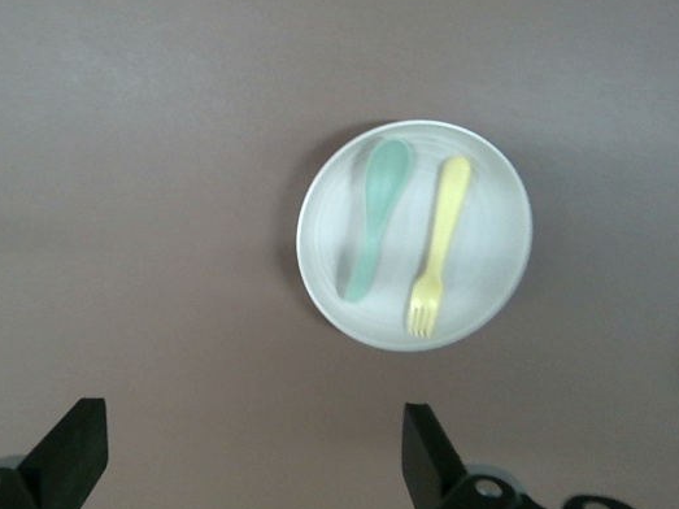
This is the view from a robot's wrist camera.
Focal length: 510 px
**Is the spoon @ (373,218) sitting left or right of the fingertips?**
Right.

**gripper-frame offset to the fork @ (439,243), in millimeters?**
Right by 143 mm, up by 35 mm, forward by 280 mm.

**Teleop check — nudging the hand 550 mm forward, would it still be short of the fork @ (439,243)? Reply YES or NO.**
NO.

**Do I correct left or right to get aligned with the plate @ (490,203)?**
Right.

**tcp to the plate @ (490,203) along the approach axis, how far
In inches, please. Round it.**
About 11 in.

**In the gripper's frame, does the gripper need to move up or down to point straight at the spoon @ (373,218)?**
Up.

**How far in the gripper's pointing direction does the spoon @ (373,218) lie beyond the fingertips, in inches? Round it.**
About 11 in.

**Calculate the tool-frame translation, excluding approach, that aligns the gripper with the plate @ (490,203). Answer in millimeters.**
Right by 187 mm, up by 71 mm.

